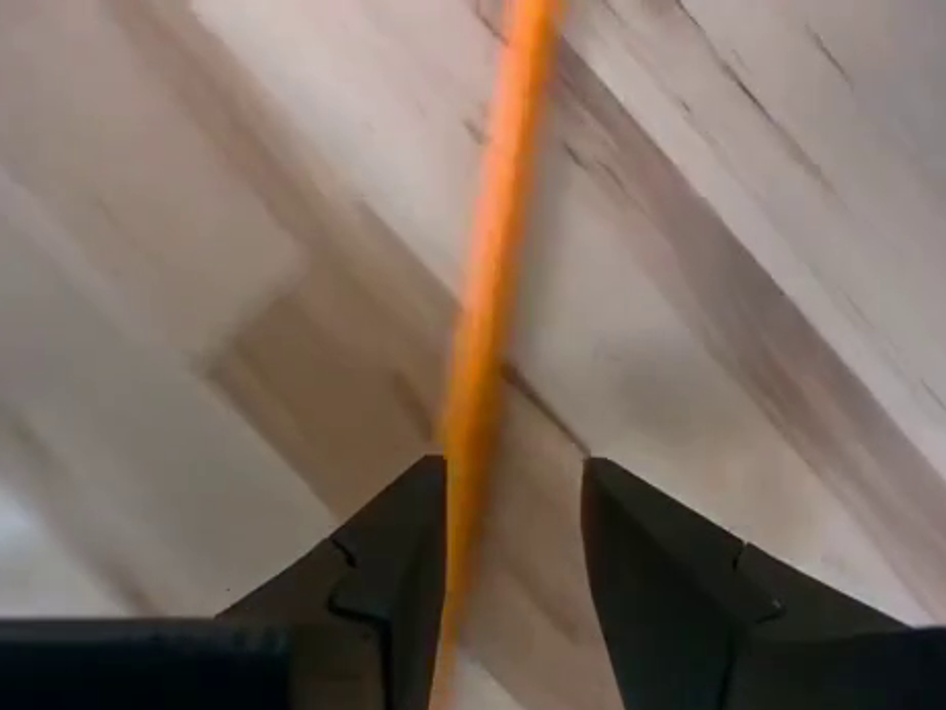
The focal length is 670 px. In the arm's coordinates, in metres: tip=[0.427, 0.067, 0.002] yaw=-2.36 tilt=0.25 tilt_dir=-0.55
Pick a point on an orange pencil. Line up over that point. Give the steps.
Orange pencil: at (491, 308)
Where the gripper would land: (523, 469)
Error right in the image ≈ -0.006 m
Error up in the image ≈ 0.030 m
Image right, in the arm's axes = (cos(yaw), sin(yaw)) = (cos(-2.36), sin(-2.36)) = (-0.710, -0.704)
Image up, in the arm's axes = (-sin(yaw), cos(yaw)) = (0.704, -0.710)
Move = error right · image right + error up · image up = -0.006 · (-0.710, -0.704) + 0.030 · (0.704, -0.710) = (0.025, -0.017) m
New position = tip + move = (0.427, 0.067) + (0.025, -0.017) = (0.452, 0.050) m
Length of the move = √(0.025² + (-0.017)²) = 0.030 m
Lined up before the move (within 0.02 m)? 0.030 ≥ 0.02, so no
